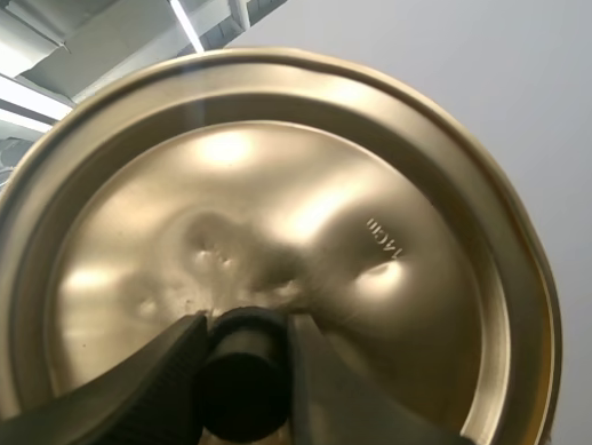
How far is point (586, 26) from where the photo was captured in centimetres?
33.9

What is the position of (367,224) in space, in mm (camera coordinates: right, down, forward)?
(24, 1, 152)

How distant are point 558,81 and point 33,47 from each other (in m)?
1.73

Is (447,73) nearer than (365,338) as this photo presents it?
No

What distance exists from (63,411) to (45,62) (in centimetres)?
191.2

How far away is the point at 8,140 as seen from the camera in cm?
186.6

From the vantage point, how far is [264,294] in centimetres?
15.2

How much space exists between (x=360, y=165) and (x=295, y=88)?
34 millimetres

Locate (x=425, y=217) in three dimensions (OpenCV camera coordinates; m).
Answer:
(0.044, -0.002, 0.152)

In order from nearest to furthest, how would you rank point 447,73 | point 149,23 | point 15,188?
point 15,188 < point 447,73 < point 149,23

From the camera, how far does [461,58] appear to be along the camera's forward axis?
0.33 meters

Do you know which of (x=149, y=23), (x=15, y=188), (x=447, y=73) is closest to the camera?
(x=15, y=188)

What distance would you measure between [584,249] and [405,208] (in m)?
0.29

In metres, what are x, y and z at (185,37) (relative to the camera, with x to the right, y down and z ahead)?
(-0.490, -0.823, 1.959)

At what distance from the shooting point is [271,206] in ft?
0.50

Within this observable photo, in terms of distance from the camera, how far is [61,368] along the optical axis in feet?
0.51

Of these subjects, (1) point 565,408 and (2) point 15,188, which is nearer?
(2) point 15,188

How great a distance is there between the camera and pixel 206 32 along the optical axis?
2007mm

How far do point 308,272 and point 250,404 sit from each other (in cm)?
5.3

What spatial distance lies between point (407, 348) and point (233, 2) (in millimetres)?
2103

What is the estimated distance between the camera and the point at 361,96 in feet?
0.48

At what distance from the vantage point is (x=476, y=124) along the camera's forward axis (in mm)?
337
